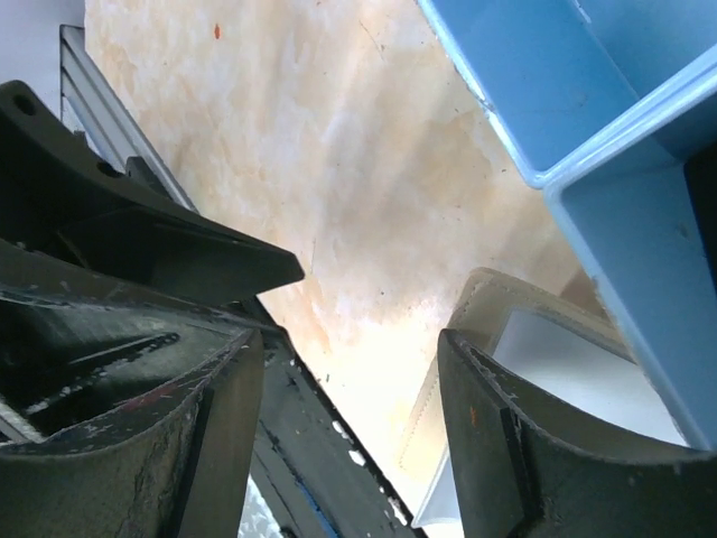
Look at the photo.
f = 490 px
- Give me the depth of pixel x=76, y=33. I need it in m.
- Roughly 0.476 metres
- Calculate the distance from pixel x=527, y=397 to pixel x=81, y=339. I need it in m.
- Roughly 0.127 metres
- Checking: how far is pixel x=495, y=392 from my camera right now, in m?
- Roughly 0.094 metres
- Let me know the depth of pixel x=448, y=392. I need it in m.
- Roughly 0.131 metres
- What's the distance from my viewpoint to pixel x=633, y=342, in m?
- Roughly 0.068 metres
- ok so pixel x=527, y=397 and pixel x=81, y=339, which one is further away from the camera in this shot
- Pixel x=81, y=339
